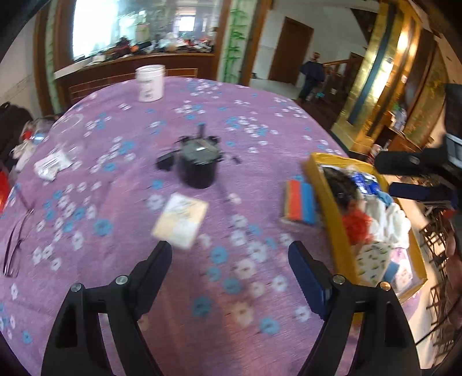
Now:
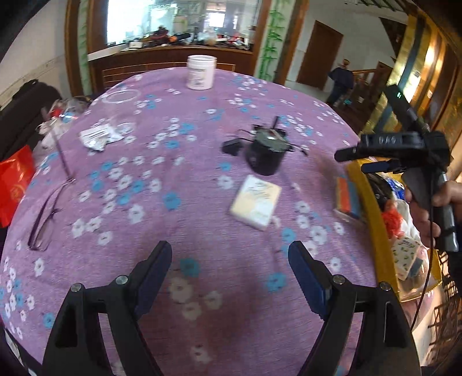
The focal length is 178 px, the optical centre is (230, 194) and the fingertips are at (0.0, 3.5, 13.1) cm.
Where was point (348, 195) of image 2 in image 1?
[299, 200]
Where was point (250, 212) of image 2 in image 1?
[170, 235]
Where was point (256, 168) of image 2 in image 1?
[189, 182]
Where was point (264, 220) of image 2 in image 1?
[186, 242]
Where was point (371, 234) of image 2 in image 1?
[331, 241]
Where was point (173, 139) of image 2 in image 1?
[112, 161]
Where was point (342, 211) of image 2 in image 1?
[290, 220]
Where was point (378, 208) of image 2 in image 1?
[337, 212]
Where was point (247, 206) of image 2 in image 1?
[167, 228]
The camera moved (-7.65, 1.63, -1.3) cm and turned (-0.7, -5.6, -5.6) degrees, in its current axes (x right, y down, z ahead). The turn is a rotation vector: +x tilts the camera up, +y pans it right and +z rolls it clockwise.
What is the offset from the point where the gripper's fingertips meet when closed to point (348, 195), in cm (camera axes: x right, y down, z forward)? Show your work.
In image 1: (299, 200)
Lens distortion: too large to triangulate
Estimated depth ≈ 26.4 cm
Right of the camera ≈ 20.8 cm
Down from the camera ≈ 0.2 cm
From the fingertips = (right, down, depth) − fingertips = (20.8, 0.2, 26.4) − (0.0, 3.5, 13.1) = (20.8, -3.3, 13.3) cm
Between the fingers? no
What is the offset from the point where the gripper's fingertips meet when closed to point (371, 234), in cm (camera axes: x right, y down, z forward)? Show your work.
In image 1: (331, 241)
Lens distortion: too large to triangulate
Estimated depth ≈ 22.9 cm
Right of the camera ≈ 24.4 cm
Down from the camera ≈ 6.8 cm
From the fingertips = (right, down, depth) − fingertips = (24.4, 6.8, 22.9) − (0.0, 3.5, 13.1) = (24.4, 3.3, 9.8) cm
Between the fingers? no
